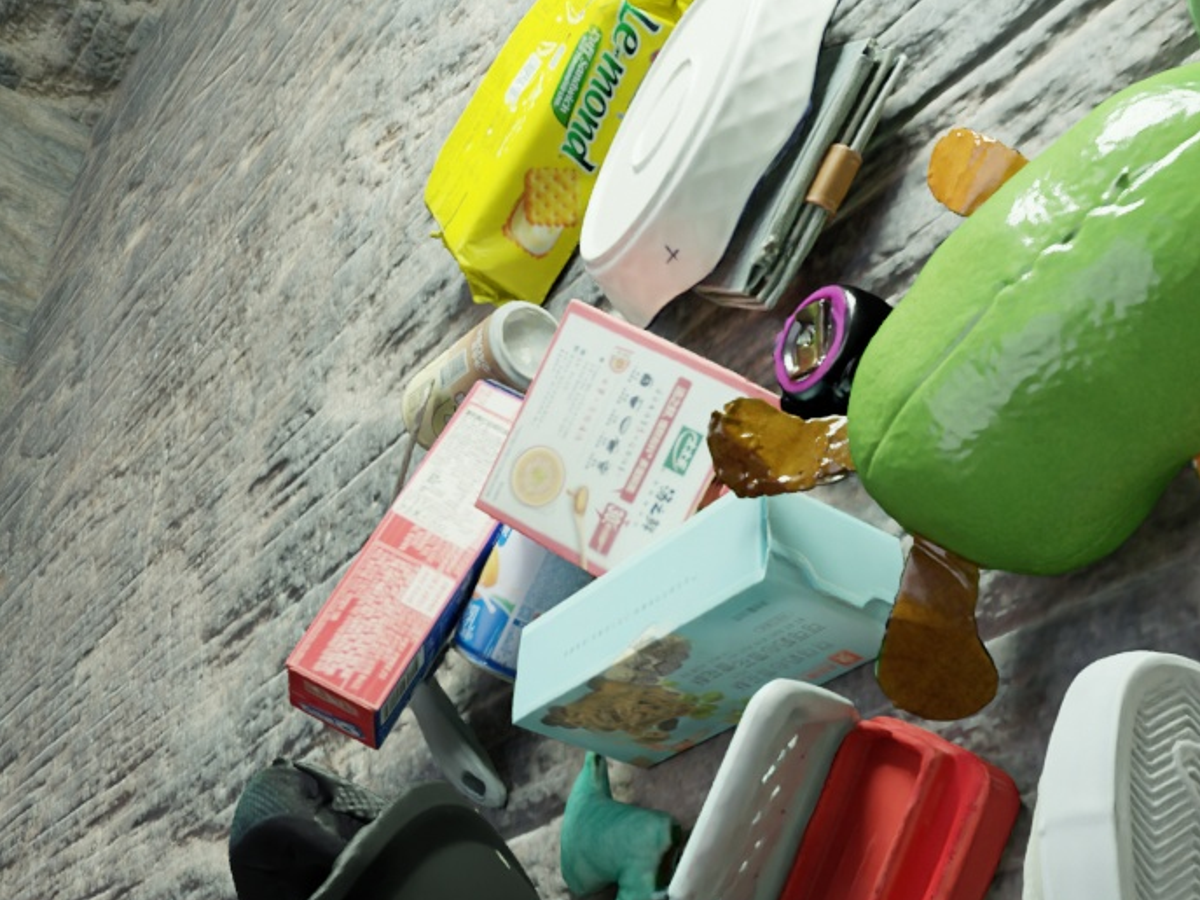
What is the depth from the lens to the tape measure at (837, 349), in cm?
68.7
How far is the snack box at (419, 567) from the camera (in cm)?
85.8
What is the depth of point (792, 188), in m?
0.752
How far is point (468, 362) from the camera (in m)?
0.951
